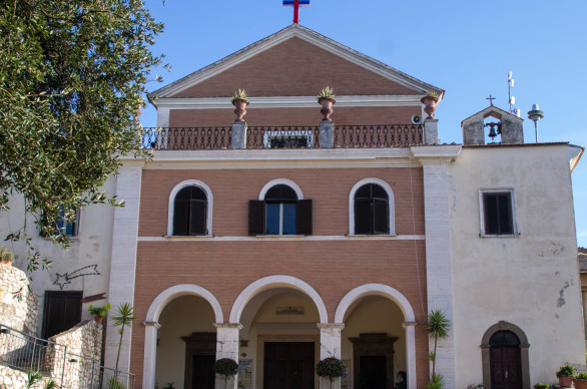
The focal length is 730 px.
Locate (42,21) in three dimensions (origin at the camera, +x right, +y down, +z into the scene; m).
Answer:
(-3.48, -2.39, 10.37)

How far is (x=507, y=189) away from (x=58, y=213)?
1349cm

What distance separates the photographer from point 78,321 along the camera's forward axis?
20.2 metres

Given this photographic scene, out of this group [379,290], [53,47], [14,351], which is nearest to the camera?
[53,47]

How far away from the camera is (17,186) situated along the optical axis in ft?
33.0

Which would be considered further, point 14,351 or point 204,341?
point 204,341

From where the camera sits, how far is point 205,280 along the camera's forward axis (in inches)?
792

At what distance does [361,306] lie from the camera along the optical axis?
22050 mm

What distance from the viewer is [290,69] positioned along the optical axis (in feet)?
77.2

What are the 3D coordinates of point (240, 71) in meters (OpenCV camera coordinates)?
(-1.67, -3.91, 23.57)

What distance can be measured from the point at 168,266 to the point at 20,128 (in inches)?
445

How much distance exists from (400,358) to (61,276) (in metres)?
10.0

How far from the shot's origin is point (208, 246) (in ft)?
66.7

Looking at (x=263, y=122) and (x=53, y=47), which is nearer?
(x=53, y=47)

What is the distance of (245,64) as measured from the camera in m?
23.7

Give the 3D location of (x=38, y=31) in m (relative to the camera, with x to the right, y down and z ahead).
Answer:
(-3.53, -2.25, 10.35)

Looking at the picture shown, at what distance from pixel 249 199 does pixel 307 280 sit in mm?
2811

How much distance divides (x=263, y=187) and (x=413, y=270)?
473cm

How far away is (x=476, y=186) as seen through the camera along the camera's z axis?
20.7 meters

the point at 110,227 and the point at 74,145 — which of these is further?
the point at 110,227

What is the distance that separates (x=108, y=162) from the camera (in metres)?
12.3

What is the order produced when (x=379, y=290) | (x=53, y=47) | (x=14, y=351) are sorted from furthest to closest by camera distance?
1. (x=379, y=290)
2. (x=14, y=351)
3. (x=53, y=47)

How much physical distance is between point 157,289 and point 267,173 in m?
4.41
